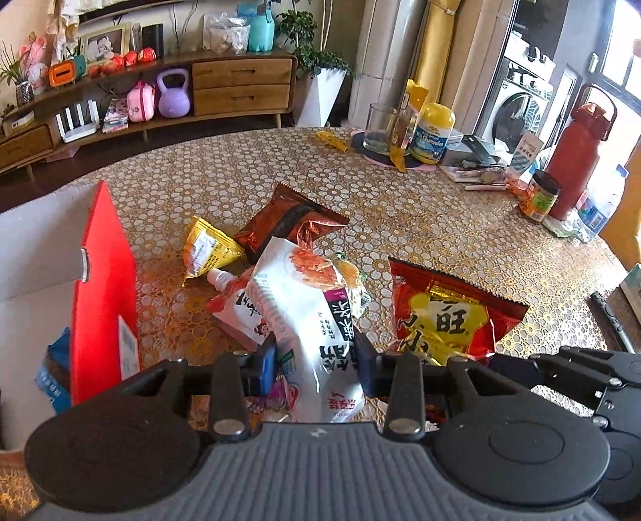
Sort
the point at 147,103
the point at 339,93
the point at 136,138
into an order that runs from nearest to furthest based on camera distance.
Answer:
the point at 147,103 < the point at 136,138 < the point at 339,93

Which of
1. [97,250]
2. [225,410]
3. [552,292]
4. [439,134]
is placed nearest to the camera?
[225,410]

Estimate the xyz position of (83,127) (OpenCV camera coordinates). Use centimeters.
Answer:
(-130.3, -78.0, 115.6)

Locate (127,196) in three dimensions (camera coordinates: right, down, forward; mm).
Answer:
(-266, -99, 353)

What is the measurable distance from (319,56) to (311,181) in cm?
130.7

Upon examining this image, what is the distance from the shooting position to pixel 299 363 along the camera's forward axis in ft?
0.431

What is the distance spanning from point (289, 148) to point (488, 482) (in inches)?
20.01

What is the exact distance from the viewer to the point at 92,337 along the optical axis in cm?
13.4

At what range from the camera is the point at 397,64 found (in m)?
1.320

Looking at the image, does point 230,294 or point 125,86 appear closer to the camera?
point 230,294

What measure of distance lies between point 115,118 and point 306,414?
1.672 m

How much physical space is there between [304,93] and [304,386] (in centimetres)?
164.7

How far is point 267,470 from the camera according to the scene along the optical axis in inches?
1.89

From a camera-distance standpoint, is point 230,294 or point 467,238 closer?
point 230,294

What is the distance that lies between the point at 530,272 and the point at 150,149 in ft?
5.530

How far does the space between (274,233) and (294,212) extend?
0.088ft

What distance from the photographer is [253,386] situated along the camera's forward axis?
0.317ft

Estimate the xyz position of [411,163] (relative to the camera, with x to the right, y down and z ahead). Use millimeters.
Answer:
(169, -186, 498)

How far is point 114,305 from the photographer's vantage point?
7.40 inches

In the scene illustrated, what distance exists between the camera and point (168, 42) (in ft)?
3.895

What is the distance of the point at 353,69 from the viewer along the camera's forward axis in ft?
4.857

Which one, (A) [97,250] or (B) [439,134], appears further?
(B) [439,134]

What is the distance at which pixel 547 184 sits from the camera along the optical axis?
15.70 inches
